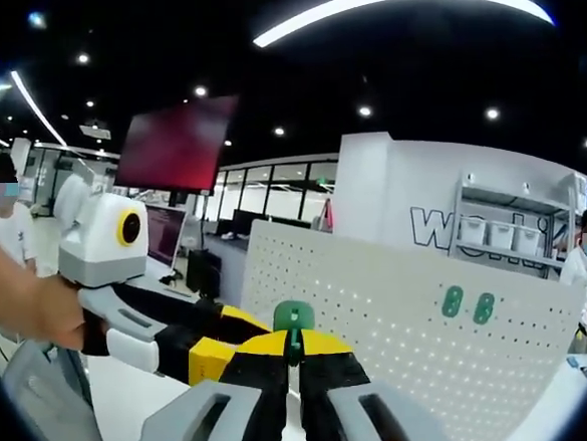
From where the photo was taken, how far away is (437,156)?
2214 millimetres

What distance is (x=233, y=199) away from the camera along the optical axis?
5771mm

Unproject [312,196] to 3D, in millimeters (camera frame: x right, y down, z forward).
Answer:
(365, -463, 4057)

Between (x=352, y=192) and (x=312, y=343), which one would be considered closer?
(x=312, y=343)

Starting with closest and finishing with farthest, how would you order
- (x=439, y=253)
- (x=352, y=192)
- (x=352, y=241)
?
1. (x=352, y=241)
2. (x=439, y=253)
3. (x=352, y=192)

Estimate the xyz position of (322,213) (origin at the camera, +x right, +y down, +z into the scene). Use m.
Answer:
(0.389, -0.095, 2.829)

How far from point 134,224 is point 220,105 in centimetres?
64.6

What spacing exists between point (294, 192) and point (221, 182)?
290.0 cm

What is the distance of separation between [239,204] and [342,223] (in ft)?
11.737

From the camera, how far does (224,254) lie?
2.507 metres

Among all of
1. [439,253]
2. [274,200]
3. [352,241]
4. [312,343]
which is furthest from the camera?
[274,200]

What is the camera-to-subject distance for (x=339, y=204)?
9.245 feet

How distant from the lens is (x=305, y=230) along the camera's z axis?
1.323 feet

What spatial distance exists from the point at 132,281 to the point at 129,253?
2.5 cm

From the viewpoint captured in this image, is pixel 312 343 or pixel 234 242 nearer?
pixel 312 343

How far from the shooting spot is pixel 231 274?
239.5cm

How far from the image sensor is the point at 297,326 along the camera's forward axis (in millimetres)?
115

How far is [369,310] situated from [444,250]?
2.428m

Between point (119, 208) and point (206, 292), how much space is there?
263.2 centimetres

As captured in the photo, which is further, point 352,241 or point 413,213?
point 413,213

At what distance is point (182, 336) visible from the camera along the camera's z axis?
0.096 m

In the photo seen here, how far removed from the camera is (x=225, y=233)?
287.1 centimetres

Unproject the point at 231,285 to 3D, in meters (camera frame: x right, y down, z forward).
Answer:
(-0.746, 0.774, 2.381)
